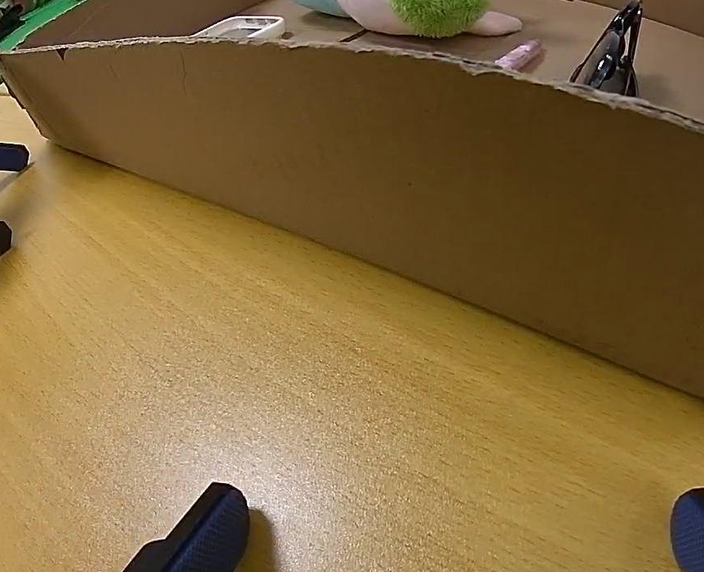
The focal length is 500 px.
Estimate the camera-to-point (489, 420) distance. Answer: I'd estimate 0.124 m.
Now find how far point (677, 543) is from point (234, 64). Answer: roughly 0.161 m
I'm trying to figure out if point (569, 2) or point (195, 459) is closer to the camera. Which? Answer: Closer: point (195, 459)
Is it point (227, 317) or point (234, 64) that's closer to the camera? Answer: The nearer one is point (234, 64).
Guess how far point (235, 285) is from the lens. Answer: It's roughly 0.174 m from the lens.
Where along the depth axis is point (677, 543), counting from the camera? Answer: I'd say 0.085 m.
